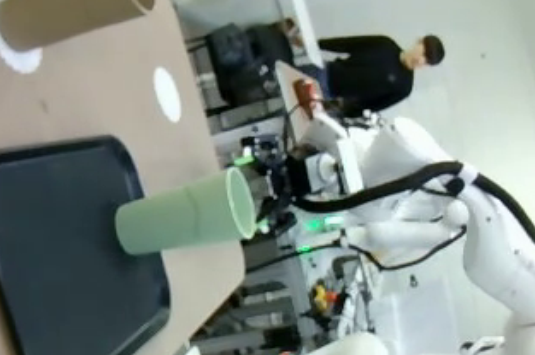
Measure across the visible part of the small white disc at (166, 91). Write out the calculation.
Real span ≈ 10.1 cm
Edge pixels: (159, 67), (175, 122)
Apparent span = √((175 - 159)² + (122 - 67)²) = 57 px
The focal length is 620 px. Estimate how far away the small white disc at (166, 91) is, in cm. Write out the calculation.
Depth = focal length · real span / apparent span = 620 · 10.1 / 57 = 109.9 cm
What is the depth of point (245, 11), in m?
4.013
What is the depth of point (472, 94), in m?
4.776
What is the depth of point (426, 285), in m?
2.598
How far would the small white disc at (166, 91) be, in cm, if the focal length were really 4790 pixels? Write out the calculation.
Depth = focal length · real span / apparent span = 4790 · 10.1 / 57 = 848.8 cm
